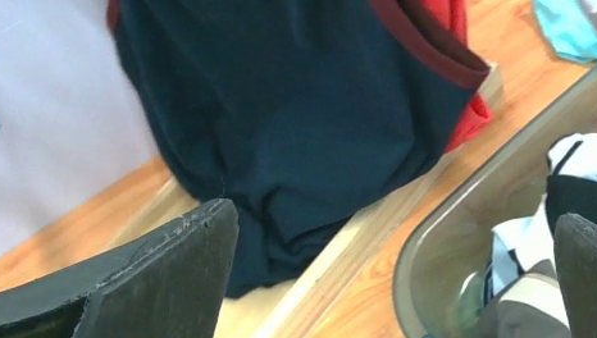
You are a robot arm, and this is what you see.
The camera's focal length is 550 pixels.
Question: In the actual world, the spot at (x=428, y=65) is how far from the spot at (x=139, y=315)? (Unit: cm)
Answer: 35 cm

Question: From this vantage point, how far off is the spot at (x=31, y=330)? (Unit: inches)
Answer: 3 in

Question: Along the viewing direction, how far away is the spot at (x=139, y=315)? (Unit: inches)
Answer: 4 in

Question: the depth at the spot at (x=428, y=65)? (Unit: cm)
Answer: 41 cm

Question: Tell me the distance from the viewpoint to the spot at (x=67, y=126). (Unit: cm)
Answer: 69 cm

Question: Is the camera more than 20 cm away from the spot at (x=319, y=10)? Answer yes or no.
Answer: yes

